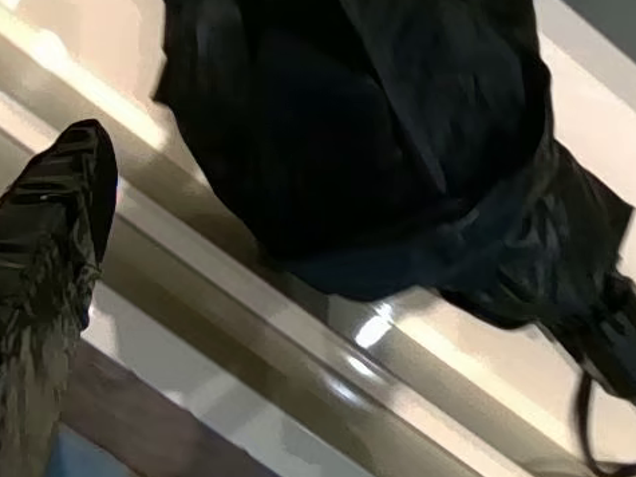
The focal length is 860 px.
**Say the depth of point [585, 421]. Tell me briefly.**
Point [585, 421] lies at roughly 15.6 inches from the camera.

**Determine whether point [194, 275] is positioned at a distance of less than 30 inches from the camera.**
Yep.

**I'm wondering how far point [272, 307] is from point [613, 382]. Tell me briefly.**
distance from point [613, 382] to point [272, 307] is roughly 5.8 inches

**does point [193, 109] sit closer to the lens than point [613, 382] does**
Yep.

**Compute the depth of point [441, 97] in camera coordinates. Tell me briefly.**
Point [441, 97] lies at roughly 10.7 inches from the camera.

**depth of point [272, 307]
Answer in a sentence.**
As far as I can tell, point [272, 307] is 13.7 inches from the camera.

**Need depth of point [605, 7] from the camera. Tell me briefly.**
Point [605, 7] is at a depth of 13.4 inches.

